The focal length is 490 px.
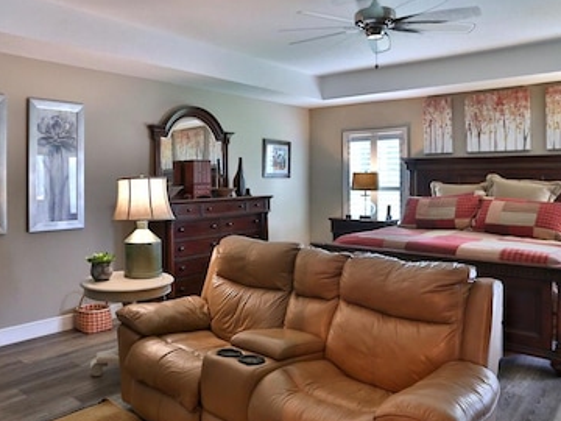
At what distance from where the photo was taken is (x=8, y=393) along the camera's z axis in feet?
10.3

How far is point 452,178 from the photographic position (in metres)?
6.26

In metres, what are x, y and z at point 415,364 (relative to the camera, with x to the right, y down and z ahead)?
(0.59, 0.68, 2.36)

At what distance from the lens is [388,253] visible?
4.46 m

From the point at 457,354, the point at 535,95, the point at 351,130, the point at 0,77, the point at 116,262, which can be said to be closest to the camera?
the point at 457,354

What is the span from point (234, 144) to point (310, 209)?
202cm

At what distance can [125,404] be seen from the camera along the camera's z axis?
9.99ft

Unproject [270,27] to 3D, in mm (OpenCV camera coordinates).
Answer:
(-102, -1683, 4445)

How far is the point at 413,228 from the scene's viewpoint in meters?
5.57

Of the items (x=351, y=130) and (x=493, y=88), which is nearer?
(x=493, y=88)

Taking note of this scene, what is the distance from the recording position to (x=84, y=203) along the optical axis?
14.9ft

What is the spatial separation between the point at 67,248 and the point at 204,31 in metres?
2.41

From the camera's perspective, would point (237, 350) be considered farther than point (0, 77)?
No

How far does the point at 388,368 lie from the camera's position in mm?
2419

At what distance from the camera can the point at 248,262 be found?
3.12 m

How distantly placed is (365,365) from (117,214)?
200 centimetres

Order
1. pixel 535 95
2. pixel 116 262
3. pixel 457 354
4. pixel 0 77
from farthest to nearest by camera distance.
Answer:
pixel 535 95 → pixel 116 262 → pixel 0 77 → pixel 457 354

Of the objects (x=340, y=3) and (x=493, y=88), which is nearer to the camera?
(x=340, y=3)

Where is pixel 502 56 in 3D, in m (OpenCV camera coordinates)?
(2.35, -1.66, 5.52)

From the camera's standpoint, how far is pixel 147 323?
2903 mm

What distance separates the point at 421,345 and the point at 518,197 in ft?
12.0

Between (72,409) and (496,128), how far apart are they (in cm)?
539

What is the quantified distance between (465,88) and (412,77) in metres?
0.61
